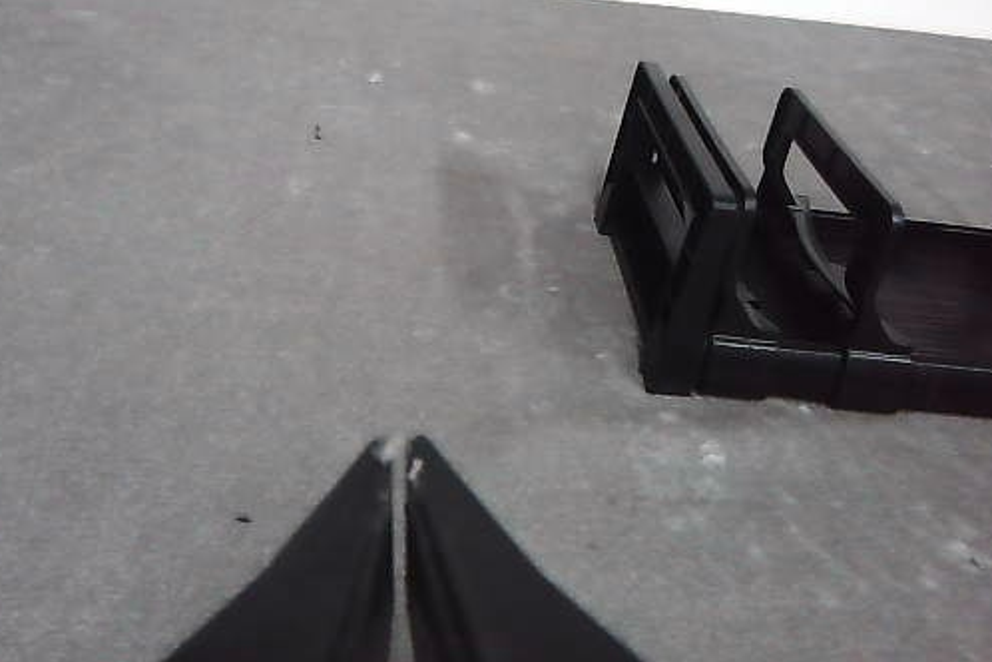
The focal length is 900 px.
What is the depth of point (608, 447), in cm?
29.6
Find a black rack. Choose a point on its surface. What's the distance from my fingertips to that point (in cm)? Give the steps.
Where the fingertips would meet: pixel (407, 467), depth ≈ 12.3 cm
Black rack: pixel (855, 308), depth ≈ 32.7 cm
Forward = object depth - fingertip depth = 32.7 - 12.3 = 20.4 cm
Right of the fingertips ≈ 16.3 cm
Down from the fingertips ≈ -0.9 cm
Straight-line distance = √(forward² + right² + down²) = √(20.4² + 16.3² + (-0.9)²) = 26.1 cm
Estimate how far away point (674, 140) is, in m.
0.329
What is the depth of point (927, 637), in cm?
24.9
